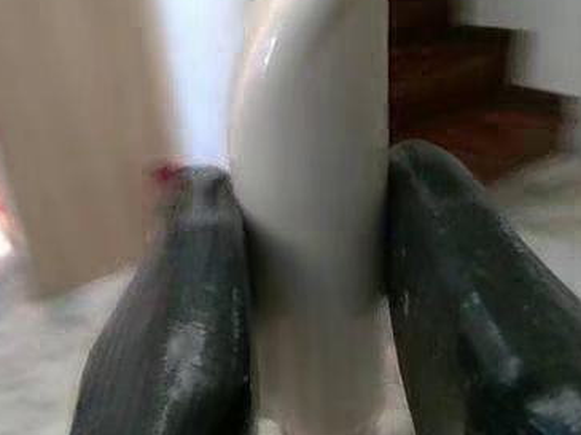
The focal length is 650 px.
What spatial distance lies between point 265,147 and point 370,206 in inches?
0.63

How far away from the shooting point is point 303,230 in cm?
8.1

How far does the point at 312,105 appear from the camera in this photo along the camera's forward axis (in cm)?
7.4

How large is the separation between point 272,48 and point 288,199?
0.73 inches

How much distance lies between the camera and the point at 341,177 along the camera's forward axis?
0.258 ft

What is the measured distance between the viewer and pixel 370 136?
0.262ft

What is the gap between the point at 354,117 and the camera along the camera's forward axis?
7.7 cm

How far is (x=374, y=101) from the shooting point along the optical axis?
0.260 ft

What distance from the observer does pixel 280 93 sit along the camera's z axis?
0.241 feet

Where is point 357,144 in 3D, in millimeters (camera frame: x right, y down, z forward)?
(8, -9, 78)

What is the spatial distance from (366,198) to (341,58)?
0.019 m

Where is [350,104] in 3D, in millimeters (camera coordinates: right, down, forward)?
(7, -13, 76)

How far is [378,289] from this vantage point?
0.091 meters

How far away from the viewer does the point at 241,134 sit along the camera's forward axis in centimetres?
7.9

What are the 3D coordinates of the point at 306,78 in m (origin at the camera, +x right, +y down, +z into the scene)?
(0.002, -0.015, 0.072)

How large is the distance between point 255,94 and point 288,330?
0.035 m
